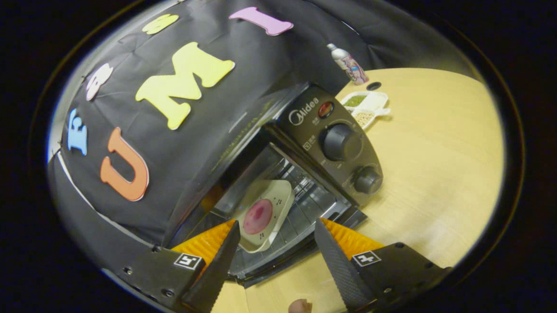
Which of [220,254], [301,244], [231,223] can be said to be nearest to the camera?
[220,254]

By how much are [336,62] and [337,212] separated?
0.501m

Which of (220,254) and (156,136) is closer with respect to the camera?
(220,254)

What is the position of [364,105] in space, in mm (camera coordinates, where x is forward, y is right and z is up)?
(329, 221, 151)

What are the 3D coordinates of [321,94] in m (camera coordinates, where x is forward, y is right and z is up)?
(0.109, 0.035, 0.057)

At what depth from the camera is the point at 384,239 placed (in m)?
0.135

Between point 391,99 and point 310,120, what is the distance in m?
0.331

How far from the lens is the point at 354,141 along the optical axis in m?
0.115

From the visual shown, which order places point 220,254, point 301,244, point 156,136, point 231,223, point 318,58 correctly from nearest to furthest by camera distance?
point 220,254, point 231,223, point 301,244, point 156,136, point 318,58

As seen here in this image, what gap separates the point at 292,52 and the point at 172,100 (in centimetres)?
50.0

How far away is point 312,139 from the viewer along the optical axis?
119mm

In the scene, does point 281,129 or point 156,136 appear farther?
point 156,136

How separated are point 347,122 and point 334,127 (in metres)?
0.019

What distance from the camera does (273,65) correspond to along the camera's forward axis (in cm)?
47.8

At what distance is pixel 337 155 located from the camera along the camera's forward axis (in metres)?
0.119

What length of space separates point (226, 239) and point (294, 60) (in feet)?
2.133

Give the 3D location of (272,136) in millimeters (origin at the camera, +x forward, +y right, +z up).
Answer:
(111, -5, 17)

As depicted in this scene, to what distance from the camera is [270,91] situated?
508 mm

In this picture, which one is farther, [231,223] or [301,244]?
[301,244]

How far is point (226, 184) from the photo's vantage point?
116 mm

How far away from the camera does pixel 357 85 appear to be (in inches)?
17.08

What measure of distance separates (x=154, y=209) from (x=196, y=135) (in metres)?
0.441
